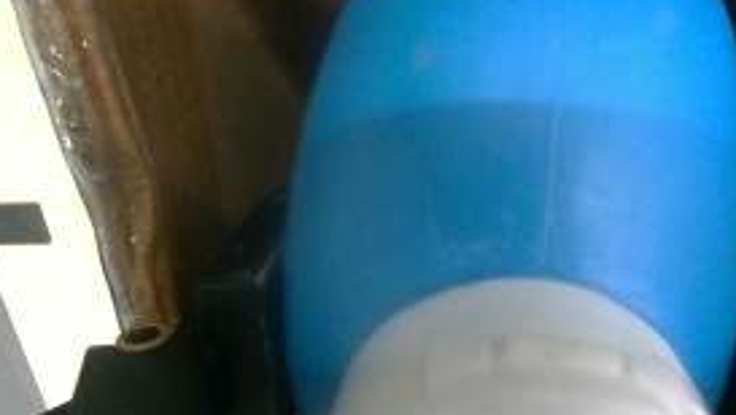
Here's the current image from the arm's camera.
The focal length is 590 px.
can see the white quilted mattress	false
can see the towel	false
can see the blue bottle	true
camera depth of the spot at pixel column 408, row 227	2.6 inches
